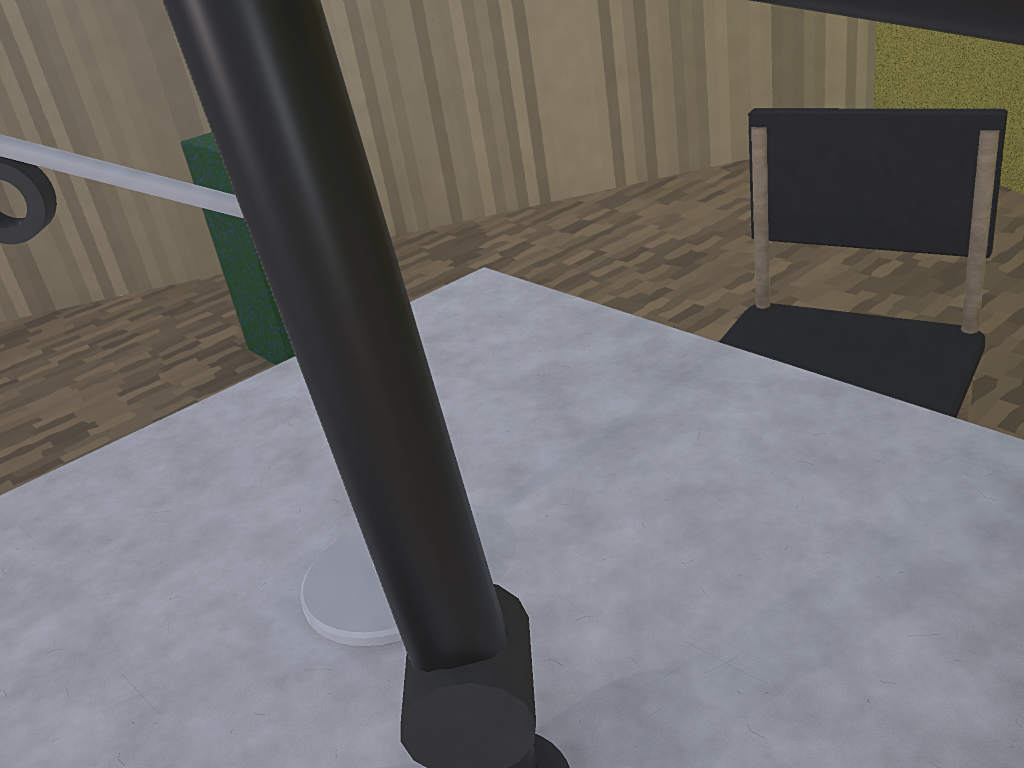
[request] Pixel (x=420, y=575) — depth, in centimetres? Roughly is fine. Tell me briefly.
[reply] About 42 cm.
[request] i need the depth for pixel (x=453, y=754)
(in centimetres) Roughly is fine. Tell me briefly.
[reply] It's roughly 47 cm from the lens.
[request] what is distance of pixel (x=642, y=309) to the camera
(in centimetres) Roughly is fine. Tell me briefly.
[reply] Maybe 298 cm.
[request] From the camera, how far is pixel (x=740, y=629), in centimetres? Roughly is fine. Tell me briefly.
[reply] 66 cm.
